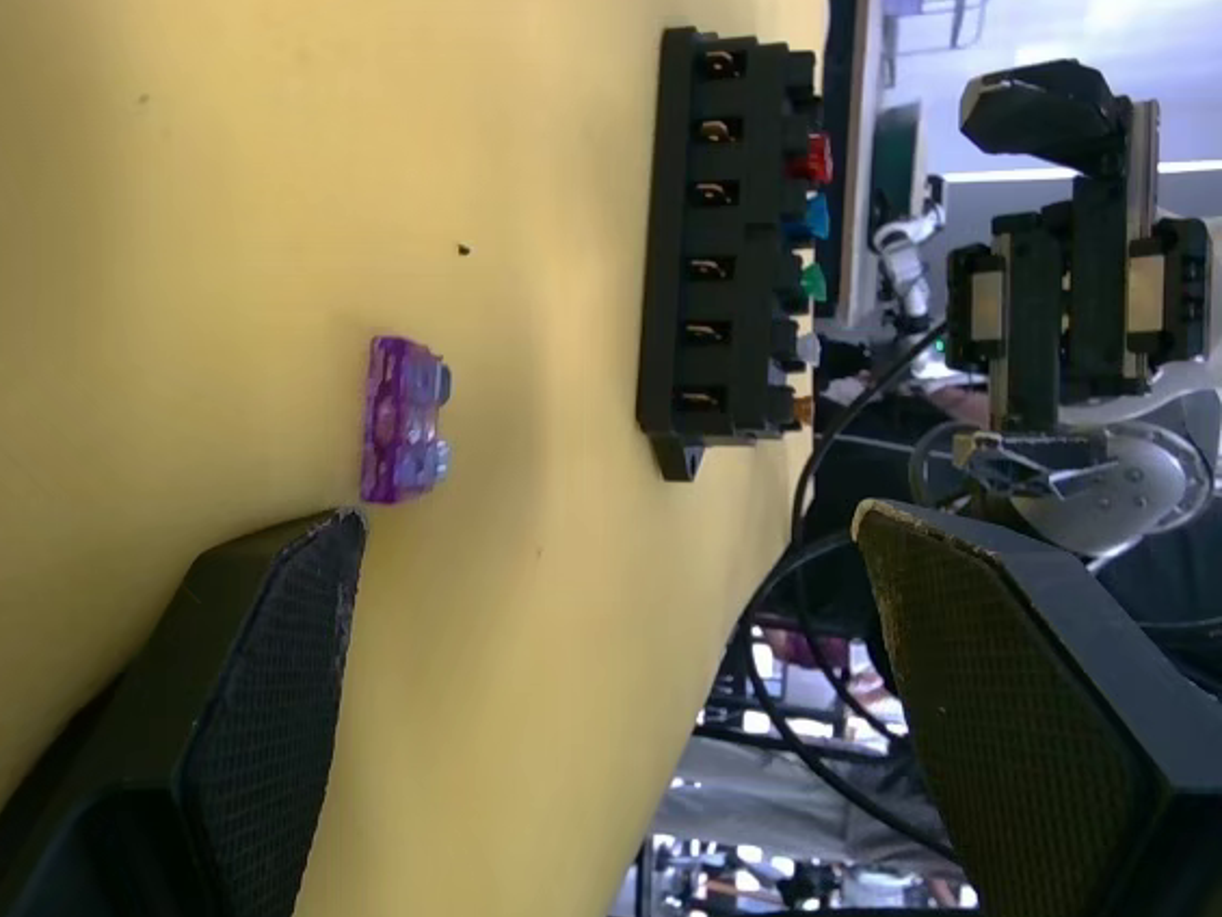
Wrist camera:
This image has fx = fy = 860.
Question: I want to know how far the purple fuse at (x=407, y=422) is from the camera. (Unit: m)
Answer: 0.102

